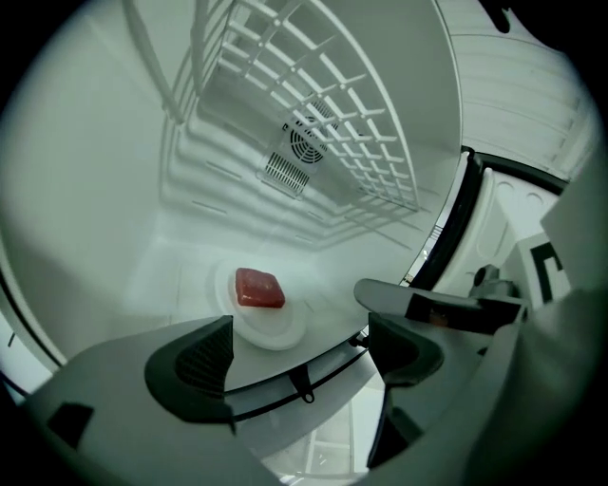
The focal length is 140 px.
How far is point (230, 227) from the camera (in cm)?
21.6
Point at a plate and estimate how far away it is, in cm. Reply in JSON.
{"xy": [276, 327], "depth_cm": 16.4}
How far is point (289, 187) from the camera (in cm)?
24.6
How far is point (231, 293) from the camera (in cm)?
17.0
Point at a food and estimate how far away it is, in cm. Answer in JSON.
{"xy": [258, 289], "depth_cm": 18.7}
